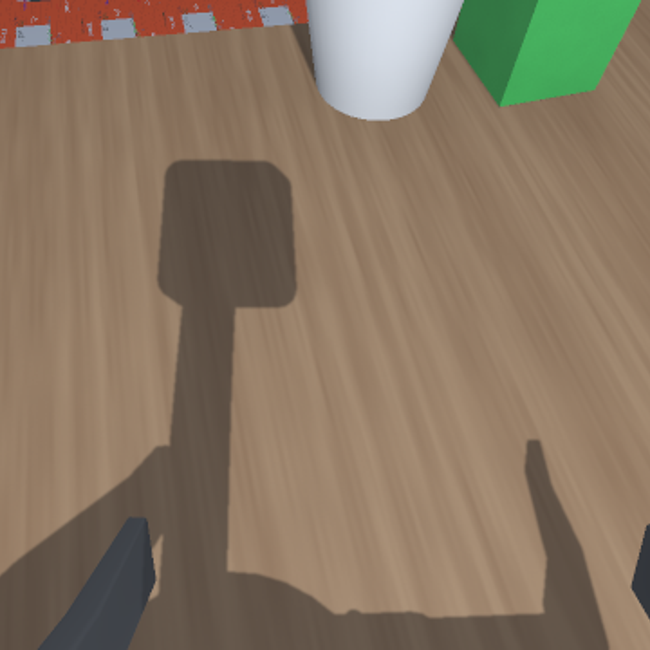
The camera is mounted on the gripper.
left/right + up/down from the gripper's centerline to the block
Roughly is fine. 0.07 m to the right and 0.11 m up should do it.
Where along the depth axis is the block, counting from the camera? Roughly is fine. The camera is 0.23 m from the block.
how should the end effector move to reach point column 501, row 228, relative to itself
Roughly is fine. 0.05 m to the right, 0.04 m up and 0.12 m forward from the fingertips.
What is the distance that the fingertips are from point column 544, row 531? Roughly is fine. The fingertips are 0.06 m from point column 544, row 531.
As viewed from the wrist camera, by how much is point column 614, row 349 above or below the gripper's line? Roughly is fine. Roughly 0.01 m up.
